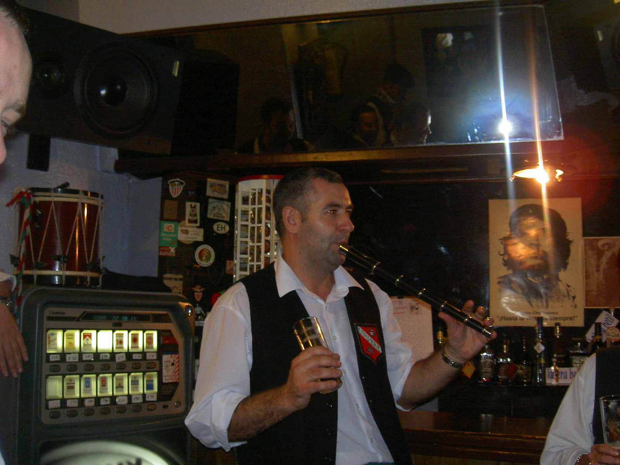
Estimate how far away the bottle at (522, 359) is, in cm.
337.5
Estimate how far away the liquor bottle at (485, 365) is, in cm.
341.5
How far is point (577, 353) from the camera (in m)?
3.303
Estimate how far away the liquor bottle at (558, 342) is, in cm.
336.9
